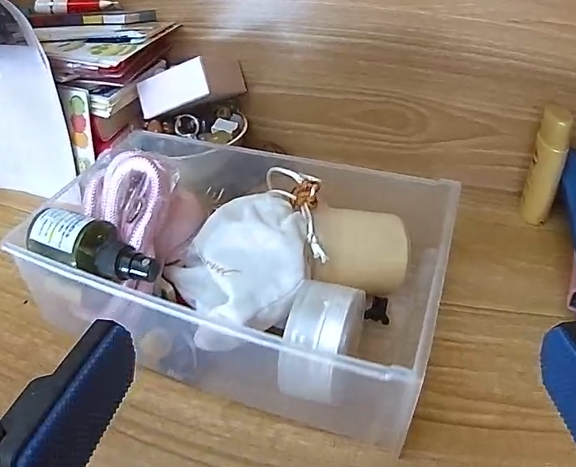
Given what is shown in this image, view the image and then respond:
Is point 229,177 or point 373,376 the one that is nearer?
point 373,376

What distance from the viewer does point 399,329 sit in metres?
0.308

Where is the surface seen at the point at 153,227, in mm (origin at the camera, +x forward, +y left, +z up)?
(294, 83, 3)

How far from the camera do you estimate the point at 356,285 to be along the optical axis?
29.9 cm

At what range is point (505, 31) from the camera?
349mm

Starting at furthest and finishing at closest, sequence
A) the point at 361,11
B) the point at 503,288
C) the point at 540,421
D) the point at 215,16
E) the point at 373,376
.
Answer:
the point at 215,16 → the point at 361,11 → the point at 503,288 → the point at 540,421 → the point at 373,376

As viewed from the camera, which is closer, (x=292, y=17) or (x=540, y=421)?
(x=540, y=421)

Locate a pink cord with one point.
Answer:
(138,188)

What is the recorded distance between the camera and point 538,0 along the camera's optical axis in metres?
0.323

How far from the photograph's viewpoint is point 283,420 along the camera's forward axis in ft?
0.859

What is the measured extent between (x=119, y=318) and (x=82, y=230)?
54 mm

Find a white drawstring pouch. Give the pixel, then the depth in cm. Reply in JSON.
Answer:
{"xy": [256, 267], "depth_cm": 25.7}

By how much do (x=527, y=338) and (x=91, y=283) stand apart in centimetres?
27.3

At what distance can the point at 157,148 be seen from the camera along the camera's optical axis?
1.268ft

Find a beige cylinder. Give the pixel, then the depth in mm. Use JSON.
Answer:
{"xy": [367, 247], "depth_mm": 293}

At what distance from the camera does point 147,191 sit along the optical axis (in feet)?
0.957

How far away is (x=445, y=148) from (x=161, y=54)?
0.282m

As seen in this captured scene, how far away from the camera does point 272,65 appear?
43.1cm

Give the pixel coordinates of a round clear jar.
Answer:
(324, 322)

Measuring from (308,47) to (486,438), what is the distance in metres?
0.342

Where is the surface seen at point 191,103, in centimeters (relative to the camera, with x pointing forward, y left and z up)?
(40.1, 8.4, 10.9)

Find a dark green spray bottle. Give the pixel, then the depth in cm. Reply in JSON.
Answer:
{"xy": [90, 247], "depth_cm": 26.5}

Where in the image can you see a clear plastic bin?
(388, 404)
